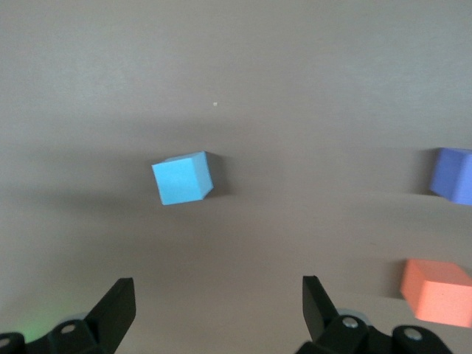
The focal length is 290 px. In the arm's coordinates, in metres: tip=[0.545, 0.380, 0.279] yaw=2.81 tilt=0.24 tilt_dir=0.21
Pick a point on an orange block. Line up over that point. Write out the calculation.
Orange block: pixel (436, 287)
Spot straight below the gripper: (267, 174)
Error right in the image: about 0.229 m
Error up in the image: about -0.133 m
Image right, in the arm's axes = (cos(yaw), sin(yaw)) = (cos(2.81), sin(2.81)) = (-0.946, 0.326)
Image up, in the arm's axes = (-sin(yaw), cos(yaw)) = (-0.326, -0.946)
Move = error right * image right + error up * image up = 0.229 * (-0.946, 0.326) + (-0.133) * (-0.326, -0.946) = (-0.173, 0.200) m
Goal = tip + move = (0.545, 0.380) + (-0.173, 0.200) = (0.372, 0.580) m
Distance to move = sqrt((-0.173)^2 + 0.200^2) = 0.264 m
Lined up before moving (within 0.02 m)? 0.264 >= 0.02, so no
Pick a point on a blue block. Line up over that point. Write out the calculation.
Blue block: pixel (182, 176)
Spot straight below the gripper: (267, 174)
Error right in the image: about -0.108 m
Error up in the image: about 0.007 m
Image right, in the arm's axes = (cos(yaw), sin(yaw)) = (cos(2.81), sin(2.81)) = (-0.946, 0.326)
Image up, in the arm's axes = (-sin(yaw), cos(yaw)) = (-0.326, -0.946)
Move = error right * image right + error up * image up = -0.108 * (-0.946, 0.326) + 0.007 * (-0.326, -0.946) = (0.100, -0.042) m
Goal = tip + move = (0.545, 0.380) + (0.100, -0.042) = (0.645, 0.338) m
Distance to move = sqrt(0.100^2 + (-0.042)^2) = 0.108 m
Lined up before moving (within 0.02 m)? 0.108 >= 0.02, so no
